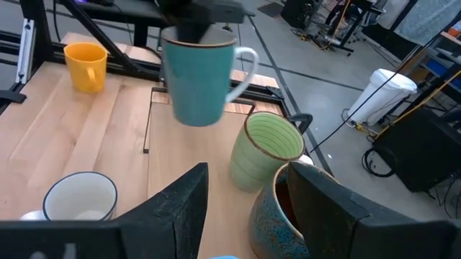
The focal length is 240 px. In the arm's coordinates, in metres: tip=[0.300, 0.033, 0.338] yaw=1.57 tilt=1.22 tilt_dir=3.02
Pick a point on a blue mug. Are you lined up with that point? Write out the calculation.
Blue mug: at (197, 63)
Where the gripper would land if lowered straight down: below the picture
Error right in the picture ≈ -0.034 m
Error up in the picture ≈ 0.182 m
Picture right, in the arm's axes = (cos(yaw), sin(yaw)) = (cos(1.57), sin(1.57)) = (0.001, 1.000)
Picture up, in the arm's axes = (-sin(yaw), cos(yaw)) = (-1.000, 0.001)
Move = error right × picture right + error up × picture up = -0.034 × (0.001, 1.000) + 0.182 × (-1.000, 0.001) = (-0.182, -0.034) m
Goal = tip + move = (0.300, 0.033) + (-0.182, -0.034) = (0.118, -0.001) m
Length of the move = √((-0.182)² + (-0.034)²) = 0.185 m
Lined up (within 0.02 m)? 0.185 ≥ 0.02, so no
